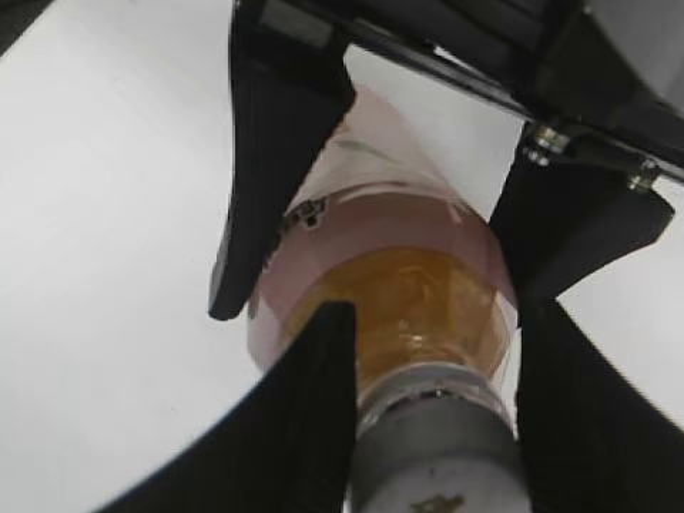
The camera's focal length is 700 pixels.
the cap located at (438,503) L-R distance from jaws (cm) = left: 0.1
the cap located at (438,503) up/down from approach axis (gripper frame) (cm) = down: 0.4
